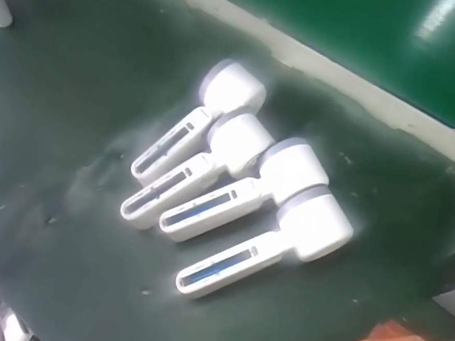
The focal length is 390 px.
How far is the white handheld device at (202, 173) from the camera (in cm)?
39.0
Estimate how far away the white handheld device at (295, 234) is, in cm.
37.0
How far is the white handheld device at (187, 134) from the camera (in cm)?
41.3
